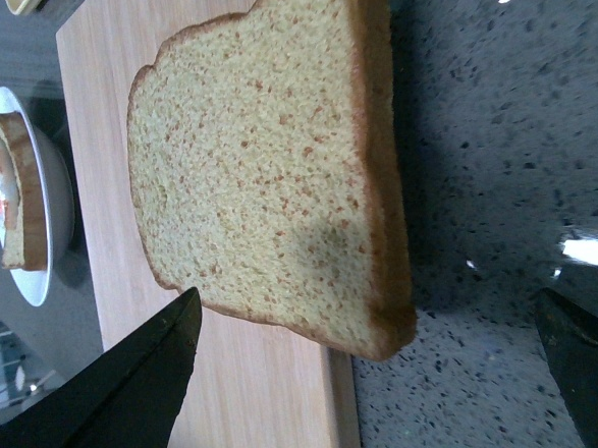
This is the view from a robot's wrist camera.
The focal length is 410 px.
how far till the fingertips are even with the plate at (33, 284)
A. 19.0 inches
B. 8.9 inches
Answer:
B.
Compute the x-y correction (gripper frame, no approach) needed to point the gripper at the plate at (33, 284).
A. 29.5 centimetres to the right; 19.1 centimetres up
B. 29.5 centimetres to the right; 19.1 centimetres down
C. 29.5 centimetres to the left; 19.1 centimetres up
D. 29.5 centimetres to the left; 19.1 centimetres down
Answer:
D.
